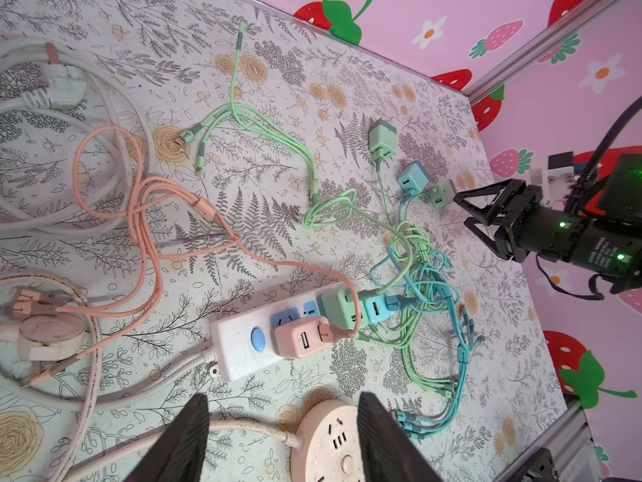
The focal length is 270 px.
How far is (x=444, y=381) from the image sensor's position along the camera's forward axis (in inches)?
16.64

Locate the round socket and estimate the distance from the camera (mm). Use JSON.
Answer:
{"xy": [328, 442], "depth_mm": 263}

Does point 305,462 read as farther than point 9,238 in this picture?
Yes

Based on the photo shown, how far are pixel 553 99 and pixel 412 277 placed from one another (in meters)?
0.57

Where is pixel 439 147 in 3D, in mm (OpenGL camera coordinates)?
(243, 182, -614)

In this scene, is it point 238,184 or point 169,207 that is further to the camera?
point 238,184

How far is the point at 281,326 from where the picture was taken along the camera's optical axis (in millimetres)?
241

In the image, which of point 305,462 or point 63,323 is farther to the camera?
point 305,462

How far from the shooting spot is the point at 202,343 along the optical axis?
243 mm

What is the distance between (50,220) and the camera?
0.613 feet

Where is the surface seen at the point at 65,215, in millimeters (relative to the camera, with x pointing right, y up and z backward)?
(-205, 19, -192)

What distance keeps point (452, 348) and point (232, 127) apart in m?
0.46

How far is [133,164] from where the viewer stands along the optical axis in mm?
248

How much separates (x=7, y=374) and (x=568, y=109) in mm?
975

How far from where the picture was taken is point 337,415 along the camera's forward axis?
10.86 inches

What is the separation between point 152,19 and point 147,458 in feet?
1.35

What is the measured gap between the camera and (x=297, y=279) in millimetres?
324

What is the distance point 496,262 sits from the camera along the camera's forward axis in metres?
0.62
